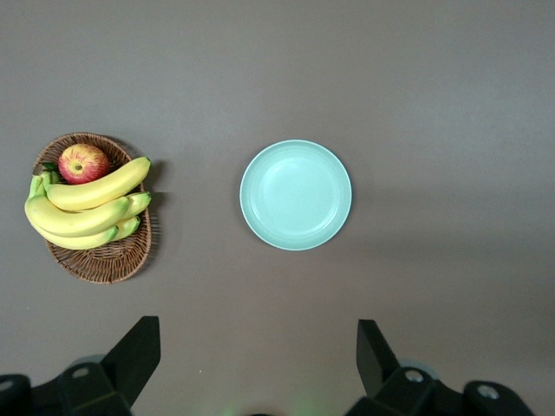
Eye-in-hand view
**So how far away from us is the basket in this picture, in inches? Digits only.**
25.3

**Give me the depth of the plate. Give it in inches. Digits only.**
24.3

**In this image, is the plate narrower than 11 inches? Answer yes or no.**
yes

